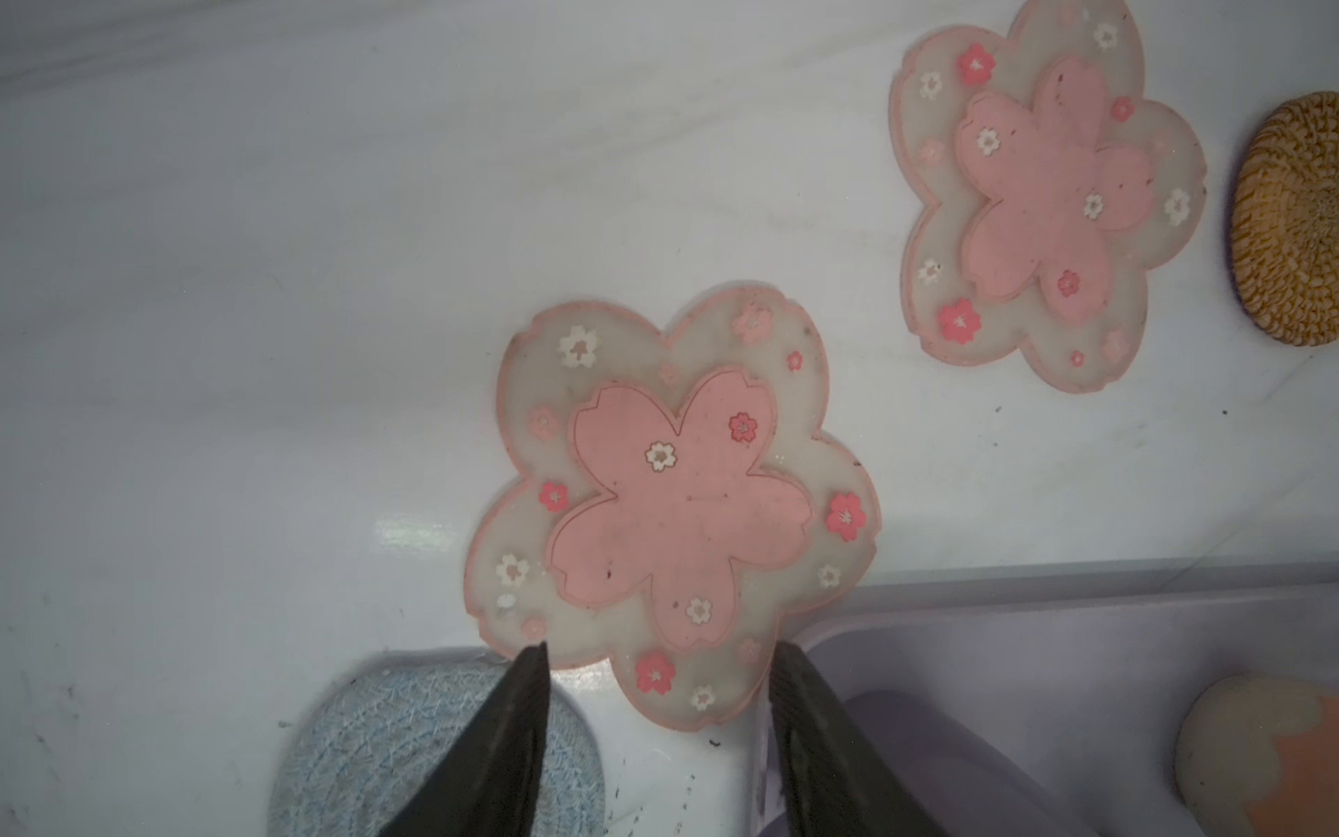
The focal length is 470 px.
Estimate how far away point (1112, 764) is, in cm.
21.8
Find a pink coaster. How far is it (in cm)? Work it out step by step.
Pixel: (685, 518)
Edge pixels: (643, 713), (717, 295)
Size in the image = √((717 - 643)² + (713 - 295)²) = 424 px
True size ≈ 14.6 cm
Depth = focal length × true size / size in the image = 470 × 14.6 / 424 = 16.2 cm
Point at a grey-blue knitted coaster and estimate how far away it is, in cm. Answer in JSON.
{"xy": [379, 736], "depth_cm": 15.7}
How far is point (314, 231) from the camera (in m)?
0.142
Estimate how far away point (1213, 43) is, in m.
0.200
